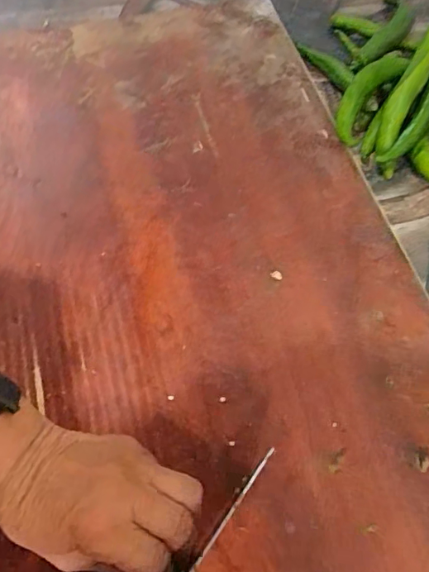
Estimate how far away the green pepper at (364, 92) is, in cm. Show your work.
Endpoints: (397, 53), (340, 140)
True span ≈ 10.6 cm
Apparent span = √((397 - 340)² + (140 - 53)²) = 104 px
Focal length ≈ 480 px
Depth = focal length · true span / apparent span = 480 · 10.6 / 104 = 48.9 cm
